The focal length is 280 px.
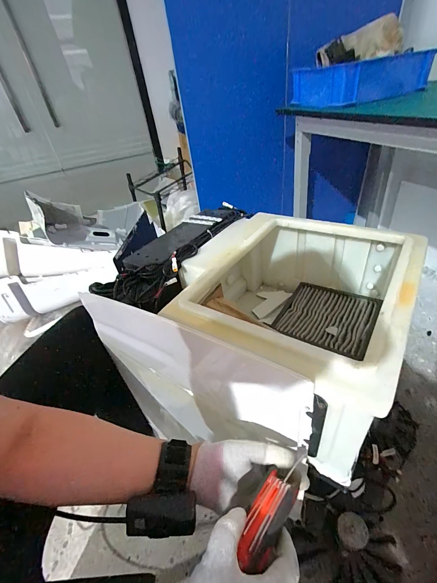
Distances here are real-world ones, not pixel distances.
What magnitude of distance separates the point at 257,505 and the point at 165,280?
351 millimetres

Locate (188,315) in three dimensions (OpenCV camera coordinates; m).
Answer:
(-0.042, 0.034, 0.394)

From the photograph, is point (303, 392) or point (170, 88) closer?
point (303, 392)

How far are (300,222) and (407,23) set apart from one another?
2.967 ft

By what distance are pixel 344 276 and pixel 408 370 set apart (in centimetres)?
59.4

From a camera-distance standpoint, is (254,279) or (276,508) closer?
(276,508)

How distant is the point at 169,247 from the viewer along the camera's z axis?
541 millimetres

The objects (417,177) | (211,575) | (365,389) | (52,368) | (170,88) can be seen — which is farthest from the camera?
(170,88)

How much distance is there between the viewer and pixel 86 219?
1.463m

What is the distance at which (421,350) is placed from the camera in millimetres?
981

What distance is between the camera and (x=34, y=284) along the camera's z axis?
116.6 centimetres

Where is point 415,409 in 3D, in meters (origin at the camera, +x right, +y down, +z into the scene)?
(0.619, 0.373, 0.837)

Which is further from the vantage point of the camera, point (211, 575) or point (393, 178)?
point (393, 178)

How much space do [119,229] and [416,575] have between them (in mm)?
1575

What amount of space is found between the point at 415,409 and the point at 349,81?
3.284 feet

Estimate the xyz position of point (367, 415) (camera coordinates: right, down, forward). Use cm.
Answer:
(15.1, 12.6, 27.1)

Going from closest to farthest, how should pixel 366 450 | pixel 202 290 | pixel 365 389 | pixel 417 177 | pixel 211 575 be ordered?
pixel 211 575
pixel 365 389
pixel 202 290
pixel 366 450
pixel 417 177

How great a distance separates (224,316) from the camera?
375mm

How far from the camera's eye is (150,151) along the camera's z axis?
2.434 meters

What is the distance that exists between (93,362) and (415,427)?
0.903 metres

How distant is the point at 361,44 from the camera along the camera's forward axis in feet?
2.441

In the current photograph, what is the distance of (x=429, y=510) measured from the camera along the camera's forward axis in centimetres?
63.7

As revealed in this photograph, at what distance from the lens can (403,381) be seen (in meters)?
0.924
